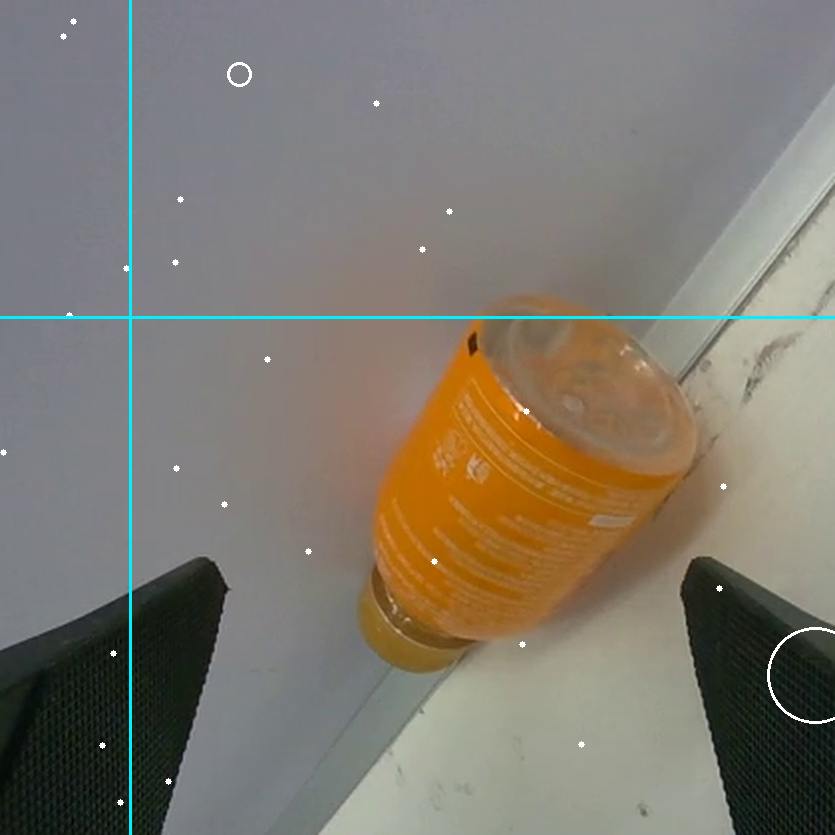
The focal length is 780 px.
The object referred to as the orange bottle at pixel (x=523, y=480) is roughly 114 millimeters long.
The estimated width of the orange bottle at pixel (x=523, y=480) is 56 millimeters.
